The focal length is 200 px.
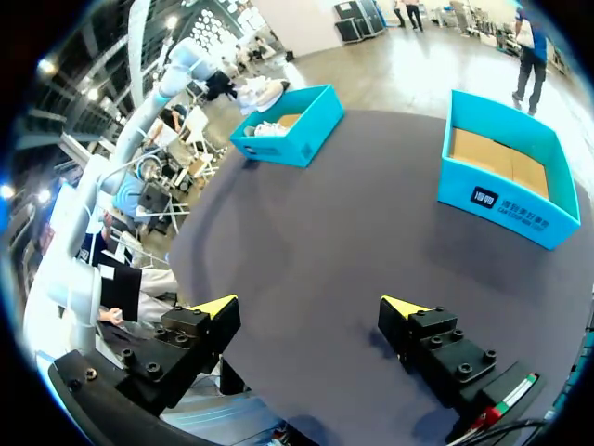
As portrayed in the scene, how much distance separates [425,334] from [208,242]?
2.554ft

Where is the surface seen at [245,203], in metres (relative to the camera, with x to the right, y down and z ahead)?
(-0.236, -0.089, 0.683)

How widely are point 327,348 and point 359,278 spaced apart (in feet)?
0.559

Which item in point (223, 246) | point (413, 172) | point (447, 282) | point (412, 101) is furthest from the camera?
point (412, 101)

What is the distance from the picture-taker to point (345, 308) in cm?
38.4

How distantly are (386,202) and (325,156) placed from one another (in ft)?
0.879

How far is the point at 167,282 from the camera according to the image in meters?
1.098

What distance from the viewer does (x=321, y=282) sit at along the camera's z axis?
432mm

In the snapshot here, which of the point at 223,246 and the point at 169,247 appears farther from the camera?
the point at 169,247

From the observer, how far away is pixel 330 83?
8.166 feet

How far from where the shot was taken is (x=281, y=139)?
0.528 m

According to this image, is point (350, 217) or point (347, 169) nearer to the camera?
point (350, 217)

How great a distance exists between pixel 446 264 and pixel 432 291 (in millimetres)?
63

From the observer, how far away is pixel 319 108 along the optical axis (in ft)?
1.833

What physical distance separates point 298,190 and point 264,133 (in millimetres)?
271

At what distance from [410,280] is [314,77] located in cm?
385.7

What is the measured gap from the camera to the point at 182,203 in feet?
8.907

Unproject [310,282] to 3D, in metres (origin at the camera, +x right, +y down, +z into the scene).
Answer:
(0.001, 0.127, 0.444)

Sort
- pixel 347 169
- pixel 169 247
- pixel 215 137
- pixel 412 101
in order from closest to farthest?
pixel 347 169
pixel 412 101
pixel 169 247
pixel 215 137

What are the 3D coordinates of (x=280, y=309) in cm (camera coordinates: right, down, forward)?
(-7.2, 19.9, 44.6)

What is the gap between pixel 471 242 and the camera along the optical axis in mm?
309

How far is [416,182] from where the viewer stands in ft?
1.398

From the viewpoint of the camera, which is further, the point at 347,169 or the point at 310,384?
the point at 347,169
